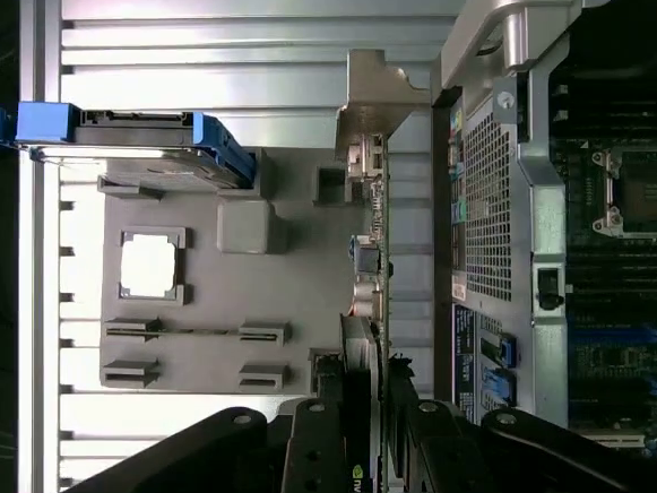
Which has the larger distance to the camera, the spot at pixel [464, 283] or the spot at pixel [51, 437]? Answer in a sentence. From the camera's viewpoint, the farther of the spot at pixel [464, 283] and the spot at pixel [51, 437] is the spot at pixel [51, 437].
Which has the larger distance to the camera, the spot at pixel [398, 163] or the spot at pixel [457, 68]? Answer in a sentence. From the camera's viewpoint, the farther of the spot at pixel [398, 163] and the spot at pixel [457, 68] is the spot at pixel [398, 163].
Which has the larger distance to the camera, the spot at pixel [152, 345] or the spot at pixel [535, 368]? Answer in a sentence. From the camera's viewpoint, the farther of the spot at pixel [152, 345] and the spot at pixel [535, 368] is the spot at pixel [152, 345].
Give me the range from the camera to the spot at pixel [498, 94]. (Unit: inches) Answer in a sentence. Looking through the camera, the spot at pixel [498, 94] is about 9 inches away.
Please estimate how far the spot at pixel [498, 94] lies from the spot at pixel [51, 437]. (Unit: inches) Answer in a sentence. A string stretched from the spot at pixel [498, 94] to the spot at pixel [51, 437] would measure 17 inches.
